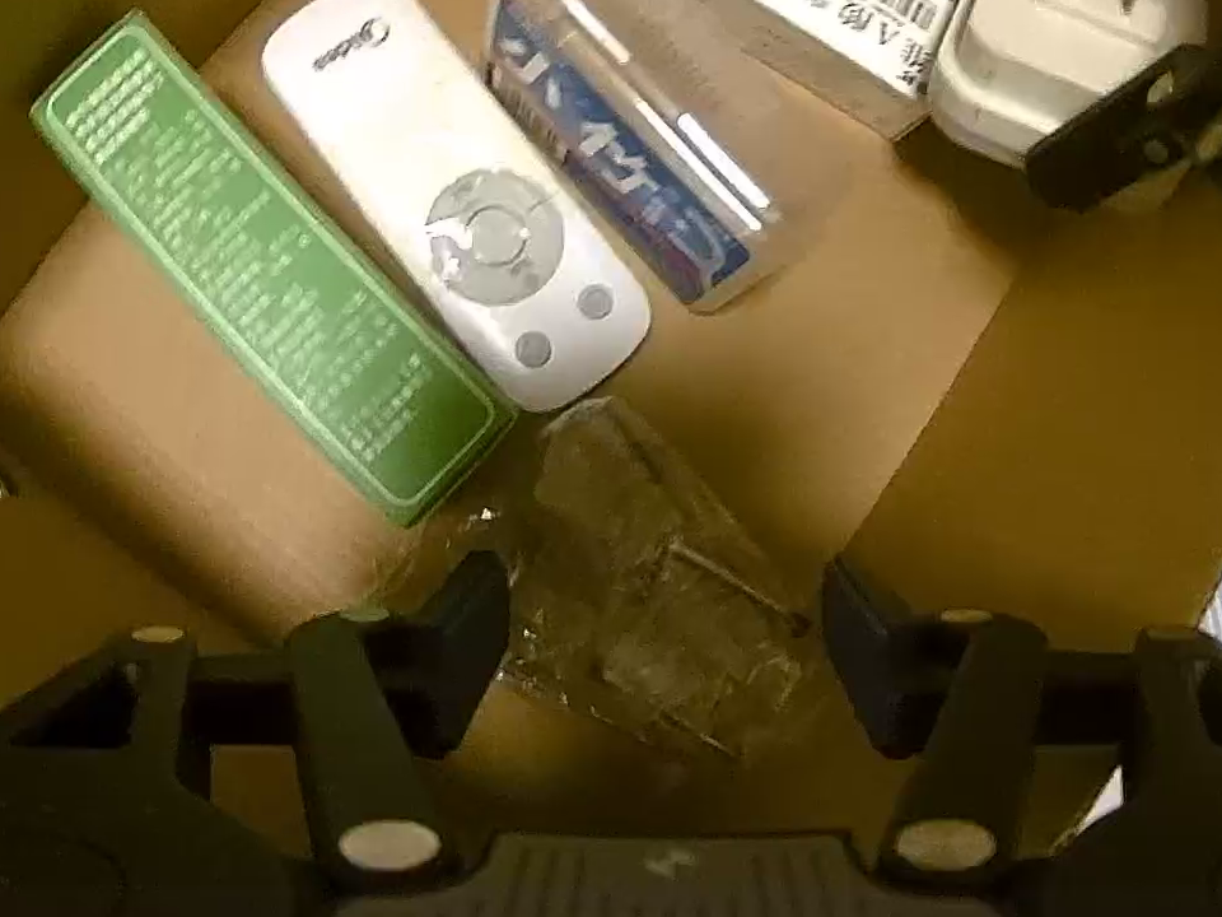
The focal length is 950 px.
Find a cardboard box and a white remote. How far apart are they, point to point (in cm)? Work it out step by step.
Cardboard box: at (1003, 401), depth: about 21.2 cm
White remote: at (458, 195), depth: about 21.1 cm
Difference in the image plane: about 13.5 cm
Depth difference = 21.2 - 21.1 = 0.1 cm
Straight-line distance = sqrt(difference in the image plane^2 + depth difference^2) = sqrt(13.5^2 + 0.1^2) = 13.5 cm
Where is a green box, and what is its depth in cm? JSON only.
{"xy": [402, 413], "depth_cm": 16.4}
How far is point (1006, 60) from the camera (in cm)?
18.8
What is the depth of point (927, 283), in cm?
25.0
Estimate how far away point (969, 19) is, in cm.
19.3
